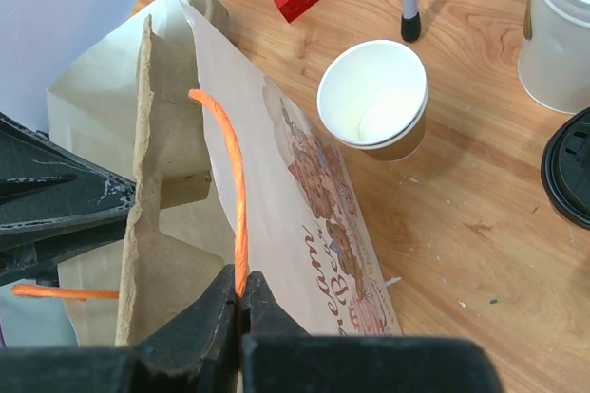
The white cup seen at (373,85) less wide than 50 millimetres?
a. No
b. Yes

a. No

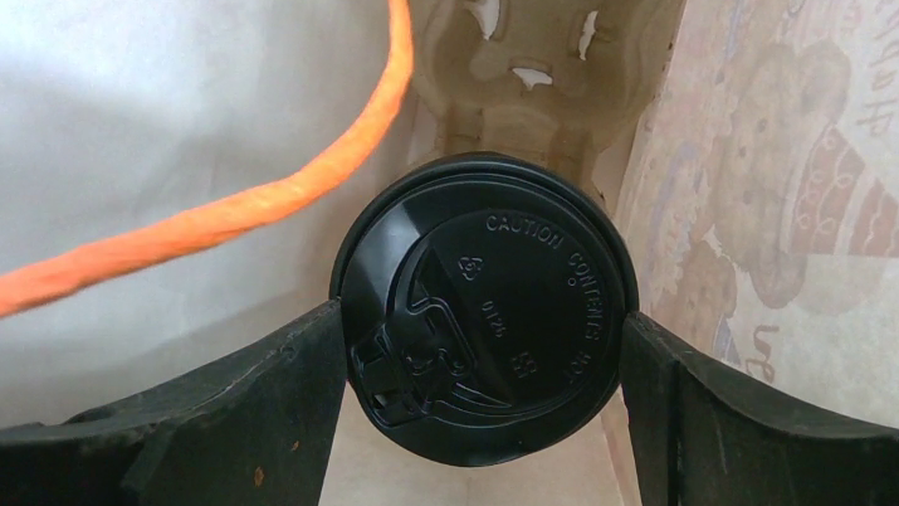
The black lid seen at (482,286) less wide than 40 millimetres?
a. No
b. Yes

a. No

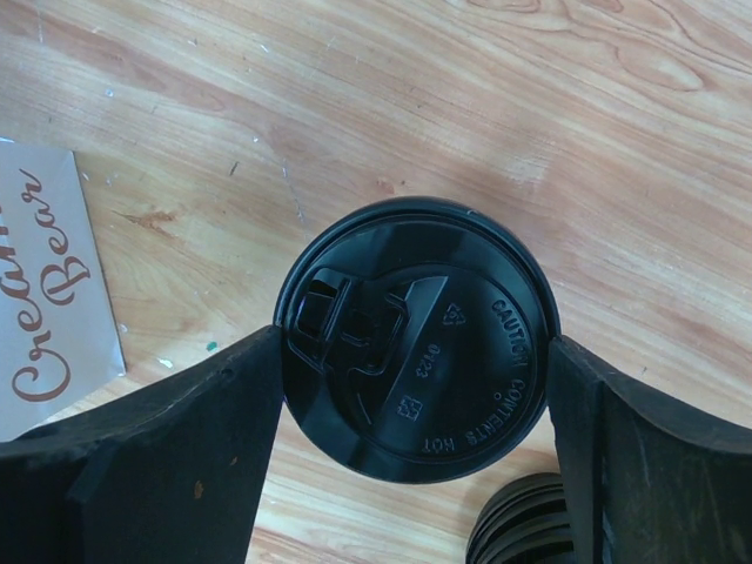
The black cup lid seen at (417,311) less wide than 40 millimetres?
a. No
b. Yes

a. No

